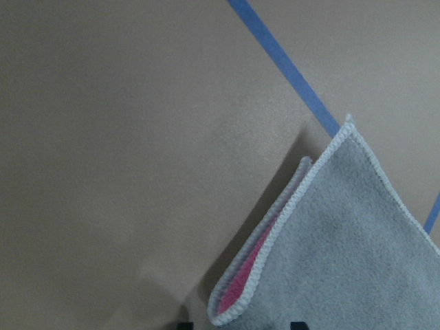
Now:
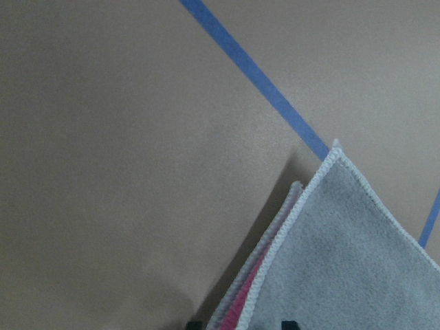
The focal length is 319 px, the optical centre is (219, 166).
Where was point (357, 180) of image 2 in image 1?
[367, 158]
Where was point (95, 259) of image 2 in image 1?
[103, 219]
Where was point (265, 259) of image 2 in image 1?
[272, 230]
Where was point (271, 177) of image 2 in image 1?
[281, 151]
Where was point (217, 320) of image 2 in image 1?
[221, 289]
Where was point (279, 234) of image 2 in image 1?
[287, 206]
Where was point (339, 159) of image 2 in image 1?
[351, 134]
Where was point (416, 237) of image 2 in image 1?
[422, 222]
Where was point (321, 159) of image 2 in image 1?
[332, 136]
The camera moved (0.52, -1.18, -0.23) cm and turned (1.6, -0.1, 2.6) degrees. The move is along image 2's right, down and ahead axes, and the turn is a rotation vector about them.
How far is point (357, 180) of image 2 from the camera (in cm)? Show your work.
Match in image 1: (367, 158)
Lens distortion: small
With the camera's turn undone = (367, 158) rotated by (-1.6, 0.1, -2.6) degrees = (367, 160)
Disparity in y = 160 − 180 = -20 px
Pixels from centre = 160 − 166 = -6 px
Depth = (focal length × move down − pixels from centre × move ahead) / disparity = (319 × (-1.18) − (-6) × (-0.23)) / (-20) = (-376.42 − 1.38) / (-20) = -377.8 / (-20) = 18.9 cm
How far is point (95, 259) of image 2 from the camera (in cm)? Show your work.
Match in image 1: (103, 219)
Lens distortion: small
With the camera's turn undone = (103, 219) rotated by (-1.6, 0.1, -2.6) degrees = (106, 233)
Disparity in y = 233 − 259 = -26 px
Pixels from centre = 233 − 166 = 67 px
Depth = (focal length × move down − pixels from centre × move ahead) / disparity = (319 × (-1.18) − 67 × (-0.23)) / (-26) = (-376.42 − (-15.41)) / (-26) = -361.01 / (-26) = 13.9 cm
